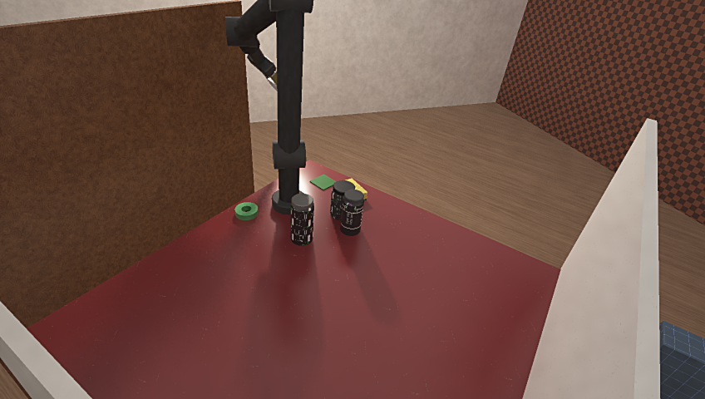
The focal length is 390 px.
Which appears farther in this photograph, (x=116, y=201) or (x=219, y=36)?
(x=219, y=36)

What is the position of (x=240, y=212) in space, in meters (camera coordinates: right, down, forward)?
(-0.358, 0.041, 1.238)

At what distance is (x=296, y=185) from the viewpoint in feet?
4.110

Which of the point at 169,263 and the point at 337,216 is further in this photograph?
the point at 337,216

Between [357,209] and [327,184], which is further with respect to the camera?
[327,184]

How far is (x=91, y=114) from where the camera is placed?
113.8 centimetres

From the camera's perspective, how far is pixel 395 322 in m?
0.971

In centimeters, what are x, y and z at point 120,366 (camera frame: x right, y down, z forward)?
(-49.0, 35.2, 81.9)

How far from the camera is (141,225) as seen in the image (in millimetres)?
1439

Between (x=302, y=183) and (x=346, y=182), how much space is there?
245 millimetres

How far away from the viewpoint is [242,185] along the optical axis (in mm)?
1826

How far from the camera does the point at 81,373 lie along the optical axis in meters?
0.799

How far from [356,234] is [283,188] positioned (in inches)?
10.88

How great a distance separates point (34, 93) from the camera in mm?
1003

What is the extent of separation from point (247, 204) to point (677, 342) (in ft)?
5.420

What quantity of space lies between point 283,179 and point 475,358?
2.430ft

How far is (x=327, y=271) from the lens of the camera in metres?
1.092
